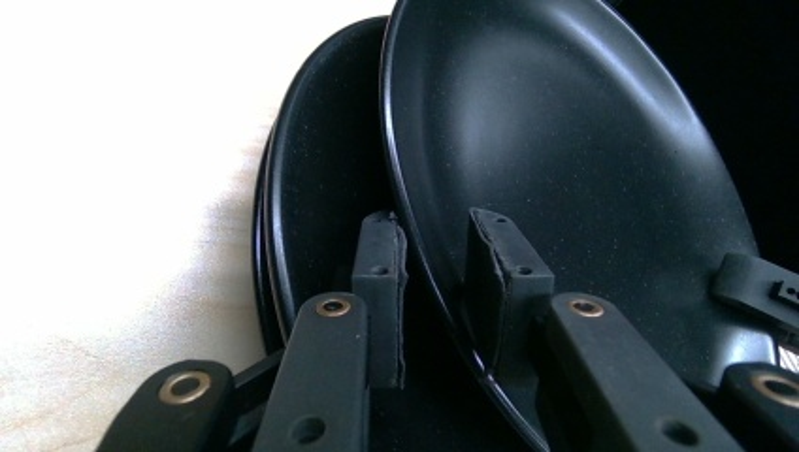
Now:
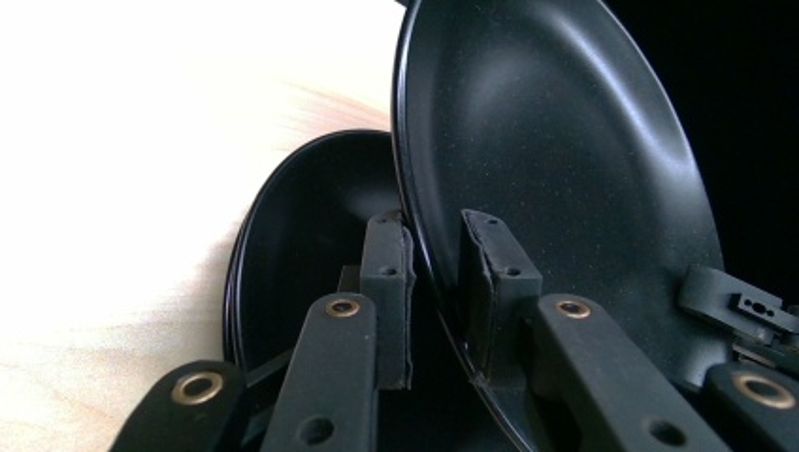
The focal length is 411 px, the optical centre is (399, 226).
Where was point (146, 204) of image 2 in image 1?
[160, 87]
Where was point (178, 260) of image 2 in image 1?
[200, 160]
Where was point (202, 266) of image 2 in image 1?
[232, 171]
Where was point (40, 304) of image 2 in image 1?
[5, 191]
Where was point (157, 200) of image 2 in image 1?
[175, 84]
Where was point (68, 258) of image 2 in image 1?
[50, 139]
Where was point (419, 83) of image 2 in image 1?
moved
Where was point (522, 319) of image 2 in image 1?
on the gripper
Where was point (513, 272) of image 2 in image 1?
on the gripper
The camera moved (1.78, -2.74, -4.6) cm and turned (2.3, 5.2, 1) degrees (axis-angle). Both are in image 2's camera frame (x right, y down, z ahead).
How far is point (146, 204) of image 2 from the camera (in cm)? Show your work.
In image 1: (160, 87)
Lens distortion: small
Corrected for the turn = (160, 87) rotated by (-2.3, -5.2, -1) degrees = (108, 102)
Shift in y = 102 − 204 = -102 px
Pixels from centre = 102 − 226 = -124 px
Depth = (focal length × move down − pixels from centre × move ahead) ÷ shift = (411 × (-2.74) − (-124) × (-4.6)) ÷ (-102) = (-1126.14 − 570.4) ÷ (-102) = -1696.54 ÷ (-102) = 16.6 cm
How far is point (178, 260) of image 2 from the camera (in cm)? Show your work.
In image 1: (200, 160)
Lens distortion: small
Corrected for the turn = (200, 160) rotated by (-2.3, -5.2, -1) degrees = (152, 178)
Shift in y = 178 − 260 = -82 px
Pixels from centre = 178 − 226 = -48 px
Depth = (focal length × move down − pixels from centre × move ahead) ÷ shift = (411 × (-2.74) − (-48) × (-4.6)) ÷ (-82) = (-1126.14 − 220.8) ÷ (-82) = -1346.94 ÷ (-82) = 16.4 cm
